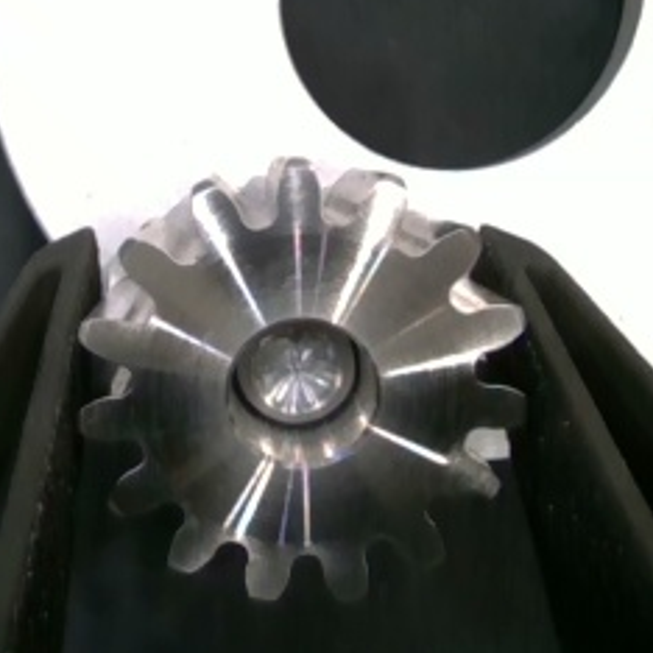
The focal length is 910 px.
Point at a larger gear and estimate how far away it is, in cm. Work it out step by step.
Location: (294, 325)
Endpoints: (302, 163), (302, 553)
Apparent size = 553 - 163 = 390 px
Actual size ≈ 4.3 cm
Distance = focal length × actual size / apparent size = 910 × 4.3 / 390 = 10.0 cm
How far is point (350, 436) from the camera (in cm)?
9.8
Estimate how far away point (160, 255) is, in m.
0.101
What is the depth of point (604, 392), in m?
0.095
